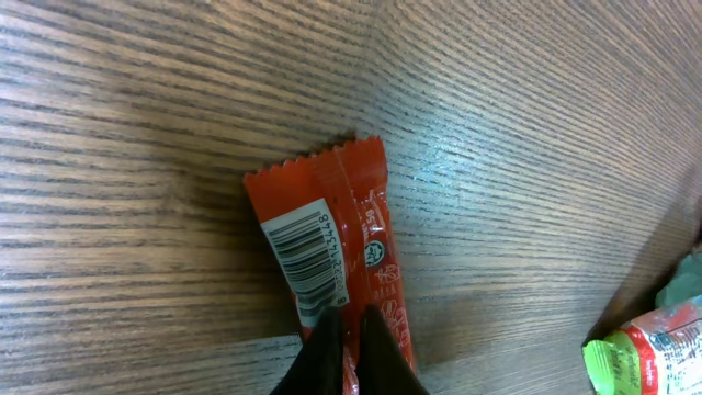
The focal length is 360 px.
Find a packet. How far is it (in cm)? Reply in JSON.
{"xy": [318, 195], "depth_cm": 8.5}
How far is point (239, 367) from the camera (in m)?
0.09
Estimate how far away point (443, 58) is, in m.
0.10
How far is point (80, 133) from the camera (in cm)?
6.2
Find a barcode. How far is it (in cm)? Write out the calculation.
Location: (301, 232)
Edges: (285, 275), (341, 252)
Apparent size = √((341 − 285)² + (275 − 252)²) = 61 px
Actual size ≈ 1.5 cm
Distance = focal length × actual size ÷ apparent size = 360 × 1.5 ÷ 61 = 8.9 cm
